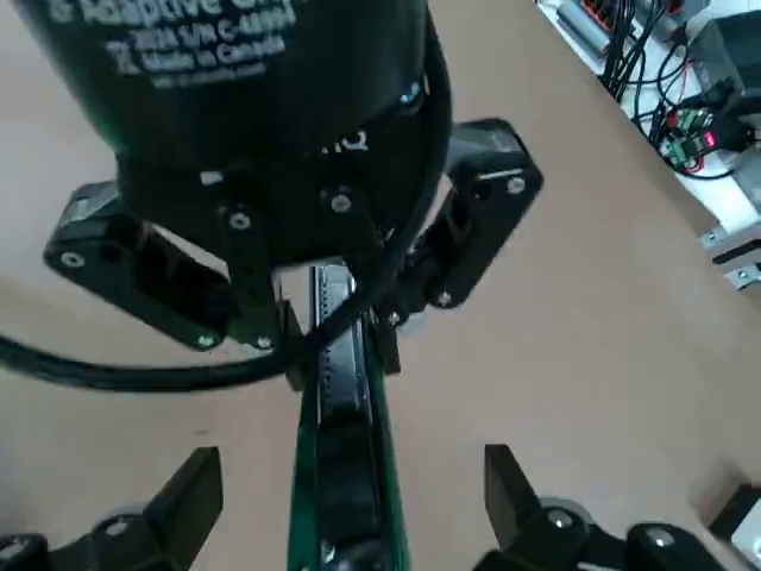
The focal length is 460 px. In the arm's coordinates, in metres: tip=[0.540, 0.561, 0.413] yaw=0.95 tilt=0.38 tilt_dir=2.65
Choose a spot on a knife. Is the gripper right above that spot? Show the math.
Knife: pixel (343, 452)
Spot straight below the gripper: (356, 448)
Offset right in the image ≈ -0.001 m
Offset up in the image ≈ 0.002 m
Image right, in the arm's axes = (cos(yaw), sin(yaw)) = (cos(0.95), sin(0.95)) = (0.582, 0.813)
Image up, in the arm's axes = (-sin(yaw), cos(yaw)) = (-0.813, 0.582)
Move = offset right × image right + offset up × image up = -0.001 × (0.582, 0.813) + 0.002 × (-0.813, 0.582) = (-0.002, 0.000) m
Goal = tip + move = (0.540, 0.561) + (-0.002, 0.000) = (0.538, 0.561) m
Distance to move = √((-0.002)² + 0.000²) = 0.002 m
Lined up (within 0.02 m)? 0.002 < 0.02, so yes
